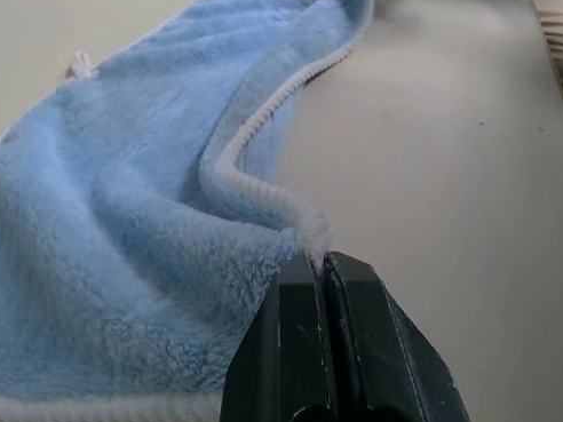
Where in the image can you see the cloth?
(116,240)

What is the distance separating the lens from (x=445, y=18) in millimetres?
405

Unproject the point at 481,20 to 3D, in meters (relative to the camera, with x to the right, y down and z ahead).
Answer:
(0.179, -0.172, 0.409)

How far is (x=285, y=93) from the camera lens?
11.40 inches

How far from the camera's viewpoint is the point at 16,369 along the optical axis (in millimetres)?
138

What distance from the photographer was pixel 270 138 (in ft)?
0.848

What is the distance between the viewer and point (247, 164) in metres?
0.232

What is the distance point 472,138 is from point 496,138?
0.015 meters

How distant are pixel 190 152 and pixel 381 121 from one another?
0.404ft

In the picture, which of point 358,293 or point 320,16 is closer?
point 358,293

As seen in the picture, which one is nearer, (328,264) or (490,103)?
(328,264)

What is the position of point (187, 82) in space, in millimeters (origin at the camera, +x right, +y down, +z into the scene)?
(-62, -84, 296)

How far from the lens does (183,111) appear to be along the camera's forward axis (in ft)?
0.875

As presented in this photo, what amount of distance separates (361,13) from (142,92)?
199 millimetres

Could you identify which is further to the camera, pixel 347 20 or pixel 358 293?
pixel 347 20

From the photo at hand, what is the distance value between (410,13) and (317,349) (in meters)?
0.413

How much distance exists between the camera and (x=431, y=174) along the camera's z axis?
0.822 ft

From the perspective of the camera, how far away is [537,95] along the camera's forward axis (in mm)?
318
